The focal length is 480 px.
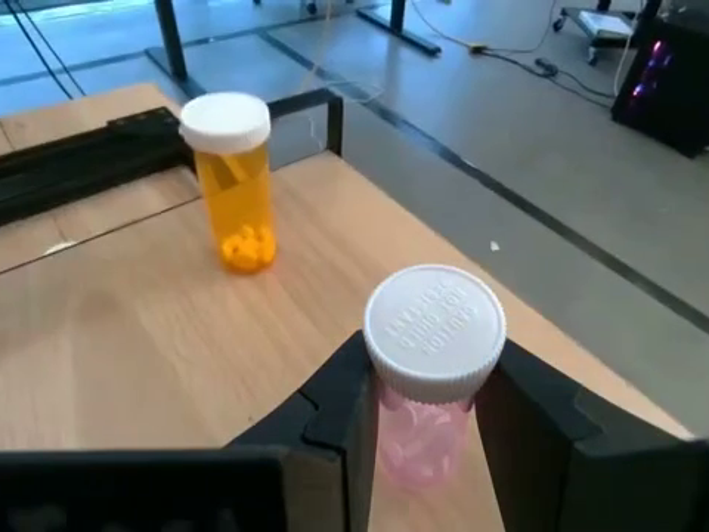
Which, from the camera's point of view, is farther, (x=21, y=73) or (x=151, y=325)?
(x=21, y=73)

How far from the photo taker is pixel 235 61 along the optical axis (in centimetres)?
252.1

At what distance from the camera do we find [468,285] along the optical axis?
91 mm

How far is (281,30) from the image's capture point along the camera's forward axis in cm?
283.6

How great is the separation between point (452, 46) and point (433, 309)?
3.067 m

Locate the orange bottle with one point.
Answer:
[234,186]

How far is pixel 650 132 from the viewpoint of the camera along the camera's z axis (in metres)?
2.194

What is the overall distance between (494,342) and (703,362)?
1618 millimetres

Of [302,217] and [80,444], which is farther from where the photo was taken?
[302,217]

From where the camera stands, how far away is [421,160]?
6.487 feet

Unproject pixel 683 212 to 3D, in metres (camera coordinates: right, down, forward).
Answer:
(1.303, -0.214, 1.804)

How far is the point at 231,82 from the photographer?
2.368m

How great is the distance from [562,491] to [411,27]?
3.290 meters

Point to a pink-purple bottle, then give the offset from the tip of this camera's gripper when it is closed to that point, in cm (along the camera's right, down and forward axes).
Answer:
(435, 348), offset (-0.3, -0.4, -2.5)

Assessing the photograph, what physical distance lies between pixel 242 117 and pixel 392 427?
99 mm

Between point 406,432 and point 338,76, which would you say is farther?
point 338,76

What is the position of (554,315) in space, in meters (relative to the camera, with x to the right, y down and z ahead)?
(0.618, 0.152, 1.436)

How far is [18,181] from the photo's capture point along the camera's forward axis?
42.9 cm

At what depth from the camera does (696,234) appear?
1.716m
